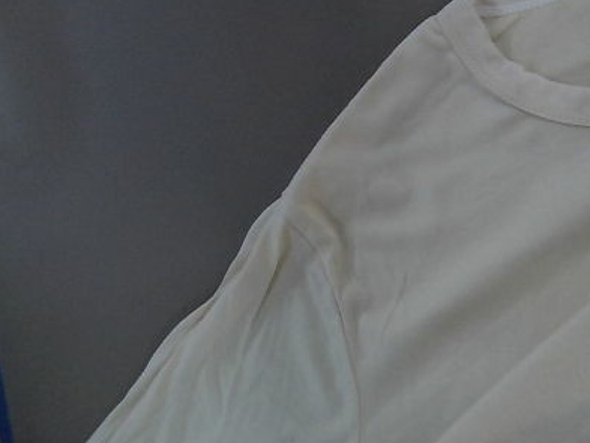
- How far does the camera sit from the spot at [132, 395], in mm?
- About 387 mm.
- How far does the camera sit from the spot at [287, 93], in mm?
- About 360 mm.
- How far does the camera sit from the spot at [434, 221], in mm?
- About 327 mm.
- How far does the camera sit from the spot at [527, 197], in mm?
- About 311 mm.
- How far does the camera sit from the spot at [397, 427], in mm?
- About 331 mm.
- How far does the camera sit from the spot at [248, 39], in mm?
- About 369 mm.
